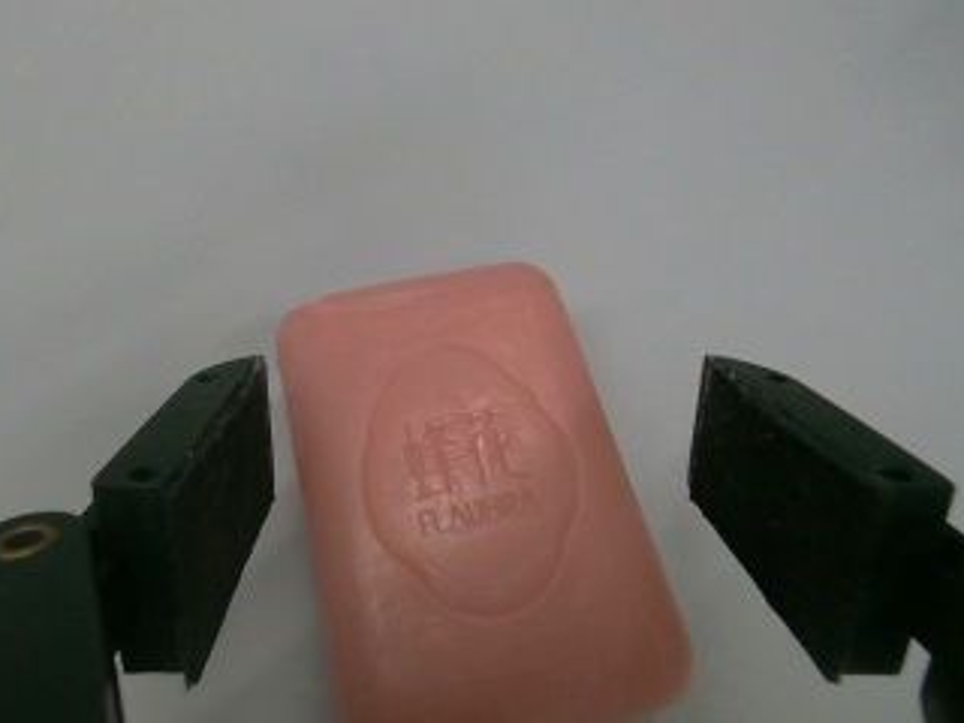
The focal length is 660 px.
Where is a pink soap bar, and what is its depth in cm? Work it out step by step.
Location: (474, 498)
Edge pixels: (311, 535), (629, 481)
Apparent size = √((629 − 311)² + (535 − 481)²) = 323 px
Actual size ≈ 5.0 cm
Depth = focal length × actual size ÷ apparent size = 660 × 5.0 ÷ 323 = 10.2 cm
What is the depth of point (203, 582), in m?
0.074
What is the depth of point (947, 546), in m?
0.066
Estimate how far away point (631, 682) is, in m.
0.092
